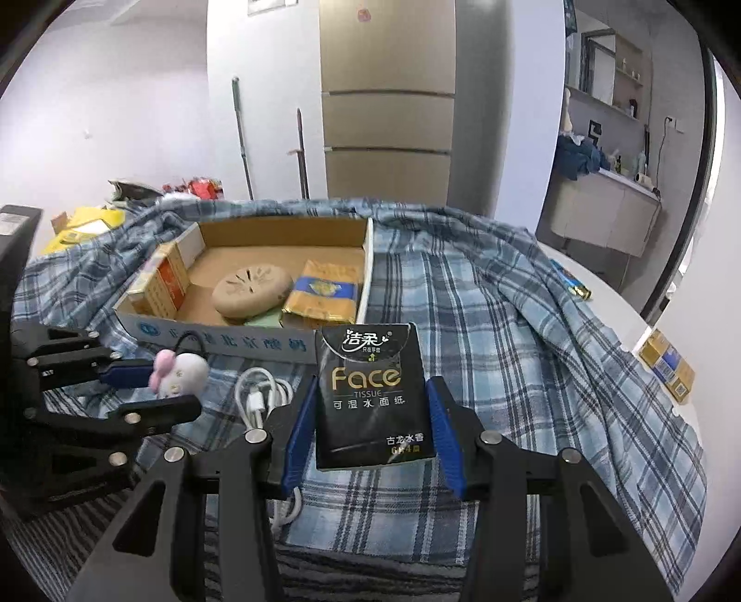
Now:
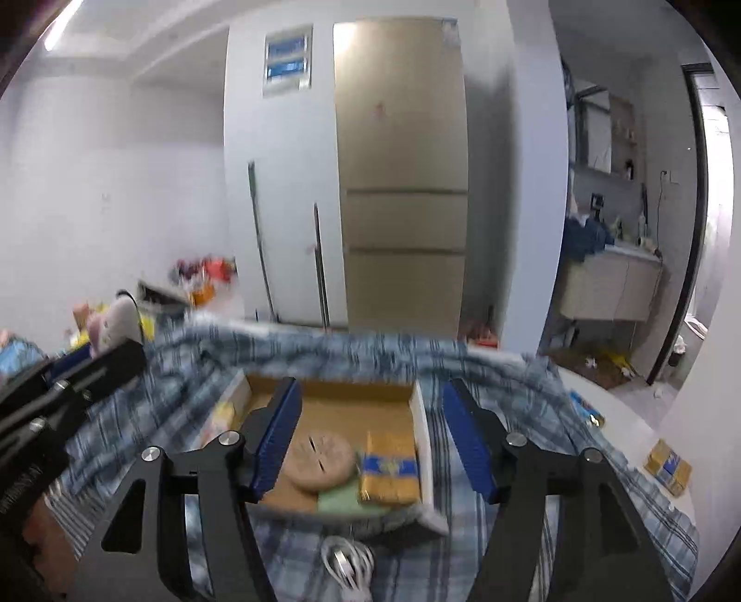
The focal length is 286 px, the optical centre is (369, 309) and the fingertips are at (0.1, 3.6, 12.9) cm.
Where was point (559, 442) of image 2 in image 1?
[534, 288]
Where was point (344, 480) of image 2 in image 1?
[272, 306]
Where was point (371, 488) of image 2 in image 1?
[296, 303]
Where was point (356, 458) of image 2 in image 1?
[290, 284]
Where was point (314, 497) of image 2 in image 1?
[239, 324]
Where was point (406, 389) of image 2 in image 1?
[357, 223]
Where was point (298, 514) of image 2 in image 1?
[211, 330]
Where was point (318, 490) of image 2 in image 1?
[244, 317]
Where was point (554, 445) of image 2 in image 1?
[528, 291]
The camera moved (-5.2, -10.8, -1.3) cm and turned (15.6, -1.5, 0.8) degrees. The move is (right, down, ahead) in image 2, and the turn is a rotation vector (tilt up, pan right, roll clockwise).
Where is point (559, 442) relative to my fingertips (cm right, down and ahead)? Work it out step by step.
In image 1: (534, 288)
Lens distortion: too large to triangulate
Depth by eye ≈ 24.4 cm
Right of the camera ≈ 21.6 cm
Down from the camera ≈ 15.1 cm
Offset = (right, down, depth) - fingertips = (21.6, 15.1, 24.4) - (0.1, 3.6, 12.9) = (21.5, 11.5, 11.5) cm
Between the fingers? no
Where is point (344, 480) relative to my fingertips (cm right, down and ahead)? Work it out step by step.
In image 1: (272, 306)
Lens distortion: too large to triangulate
Depth by eye ≈ 24.3 cm
Right of the camera ≈ -2.4 cm
Down from the camera ≈ 16.8 cm
Offset = (right, down, depth) - fingertips = (-2.4, 16.8, 24.3) - (0.1, 3.6, 12.9) = (-2.5, 13.2, 11.4) cm
Between the fingers? no
